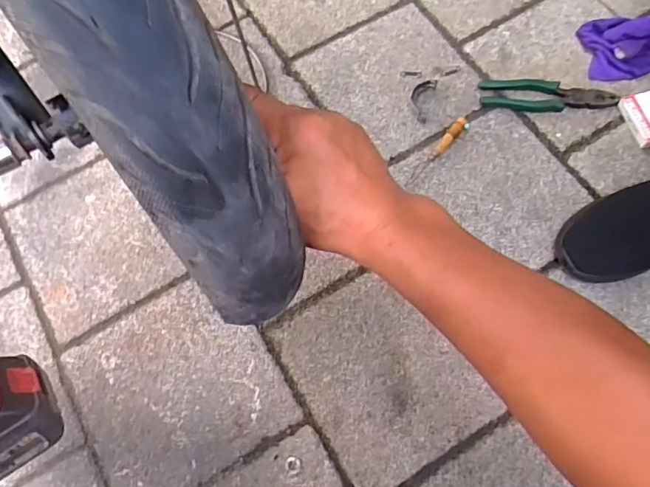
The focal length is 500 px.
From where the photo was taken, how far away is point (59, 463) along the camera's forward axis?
62.1cm

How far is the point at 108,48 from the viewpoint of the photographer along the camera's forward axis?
175 millimetres

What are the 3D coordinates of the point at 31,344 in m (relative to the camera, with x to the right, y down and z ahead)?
(-0.397, 0.137, 0.678)

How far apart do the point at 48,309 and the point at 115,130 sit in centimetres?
60.7

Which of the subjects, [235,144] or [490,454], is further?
[490,454]

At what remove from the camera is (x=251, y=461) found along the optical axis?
2.004 ft

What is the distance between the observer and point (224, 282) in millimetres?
248

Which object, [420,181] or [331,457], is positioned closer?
[331,457]

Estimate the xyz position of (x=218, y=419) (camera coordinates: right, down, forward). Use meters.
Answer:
(-0.134, 0.222, 0.630)

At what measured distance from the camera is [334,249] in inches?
12.69

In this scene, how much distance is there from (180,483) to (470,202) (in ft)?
1.732

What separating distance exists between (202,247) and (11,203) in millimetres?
679

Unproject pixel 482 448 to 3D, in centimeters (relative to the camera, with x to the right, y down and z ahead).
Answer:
(18.9, 24.6, 60.1)

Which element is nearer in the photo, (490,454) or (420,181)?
(490,454)

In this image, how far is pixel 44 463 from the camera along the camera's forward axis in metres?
0.622

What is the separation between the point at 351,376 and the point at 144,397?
268mm

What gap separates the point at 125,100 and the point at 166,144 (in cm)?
2.1

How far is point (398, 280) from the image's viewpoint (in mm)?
308

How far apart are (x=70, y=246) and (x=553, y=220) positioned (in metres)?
0.685

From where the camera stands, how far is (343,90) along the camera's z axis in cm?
79.0

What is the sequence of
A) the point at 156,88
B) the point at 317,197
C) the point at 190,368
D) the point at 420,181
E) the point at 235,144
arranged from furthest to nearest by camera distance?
the point at 420,181 > the point at 190,368 > the point at 317,197 > the point at 235,144 > the point at 156,88

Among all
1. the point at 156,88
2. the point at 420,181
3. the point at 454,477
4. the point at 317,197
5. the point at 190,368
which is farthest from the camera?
the point at 420,181

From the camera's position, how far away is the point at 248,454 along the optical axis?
24.17 inches
